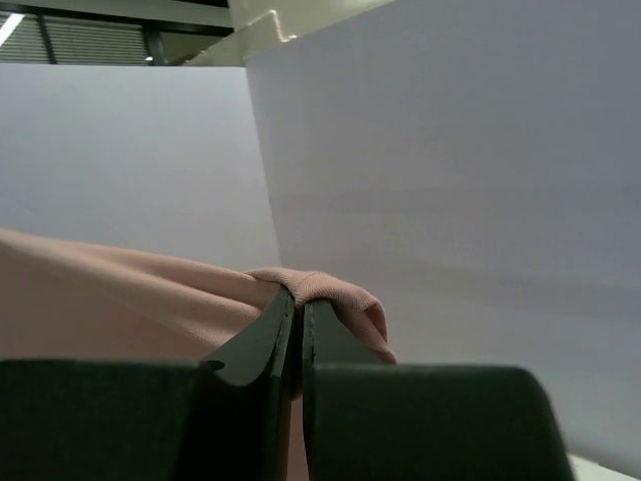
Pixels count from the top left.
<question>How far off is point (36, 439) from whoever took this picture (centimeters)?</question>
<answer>It's about 3.0 centimeters away.</answer>
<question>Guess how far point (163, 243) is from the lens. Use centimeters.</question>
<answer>Its depth is about 101.6 centimeters.</answer>
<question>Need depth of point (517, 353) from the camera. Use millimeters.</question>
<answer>Maybe 855 millimeters.</answer>
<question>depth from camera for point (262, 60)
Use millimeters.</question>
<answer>Maybe 1095 millimeters.</answer>
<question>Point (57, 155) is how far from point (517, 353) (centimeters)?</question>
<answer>Estimated: 109.3 centimeters.</answer>
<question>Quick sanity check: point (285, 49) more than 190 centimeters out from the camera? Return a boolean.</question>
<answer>False</answer>
